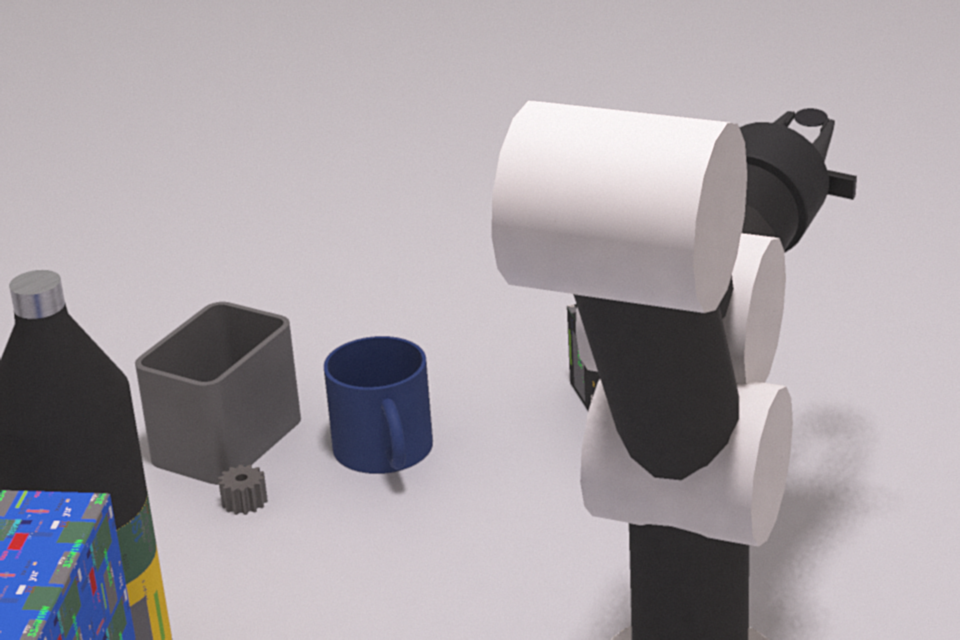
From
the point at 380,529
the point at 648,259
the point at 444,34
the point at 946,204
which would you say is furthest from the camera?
the point at 444,34

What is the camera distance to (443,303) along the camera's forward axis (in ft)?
5.85

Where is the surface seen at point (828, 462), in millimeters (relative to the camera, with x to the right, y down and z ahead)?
(261, 107, 1540)

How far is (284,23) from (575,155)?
4.742 feet

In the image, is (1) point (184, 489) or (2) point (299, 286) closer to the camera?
(1) point (184, 489)

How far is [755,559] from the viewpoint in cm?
144.1

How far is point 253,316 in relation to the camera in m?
1.61

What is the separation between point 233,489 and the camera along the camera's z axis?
4.971 ft

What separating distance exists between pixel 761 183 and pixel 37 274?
1.451ft

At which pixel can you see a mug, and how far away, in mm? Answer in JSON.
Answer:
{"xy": [382, 413], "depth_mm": 1534}

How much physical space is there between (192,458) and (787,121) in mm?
517

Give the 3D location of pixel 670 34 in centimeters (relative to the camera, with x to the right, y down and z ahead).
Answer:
(21.1, -31.6, 227.9)

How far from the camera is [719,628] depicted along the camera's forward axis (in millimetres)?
1233

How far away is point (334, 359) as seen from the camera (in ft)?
5.17

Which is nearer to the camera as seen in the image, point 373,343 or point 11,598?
point 11,598

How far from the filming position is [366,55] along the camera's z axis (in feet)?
7.47

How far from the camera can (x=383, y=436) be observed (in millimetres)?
1544

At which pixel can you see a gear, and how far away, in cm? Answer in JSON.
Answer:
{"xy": [243, 489], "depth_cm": 151.4}

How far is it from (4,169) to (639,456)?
3.608 feet
